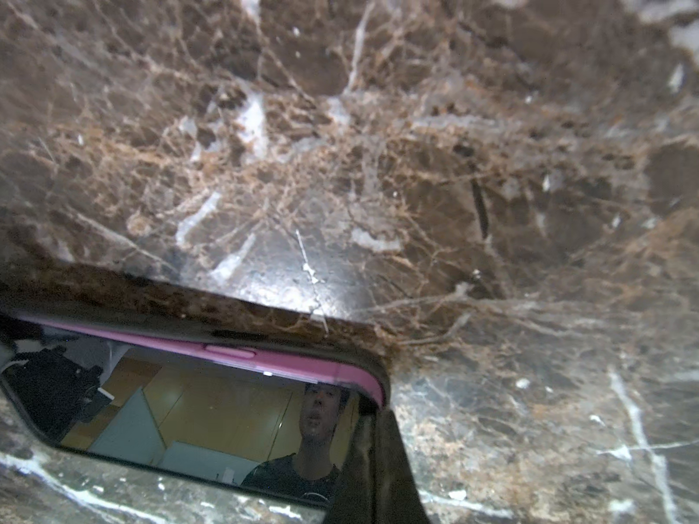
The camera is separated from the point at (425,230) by eighty-five millimetres.
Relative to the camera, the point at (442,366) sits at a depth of one hundred millimetres.
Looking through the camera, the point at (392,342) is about one hundred millimetres away.
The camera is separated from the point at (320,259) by ninety-six millimetres.
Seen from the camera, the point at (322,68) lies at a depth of seventy-seven millimetres.
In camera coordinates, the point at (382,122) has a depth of seventy-eight millimetres.
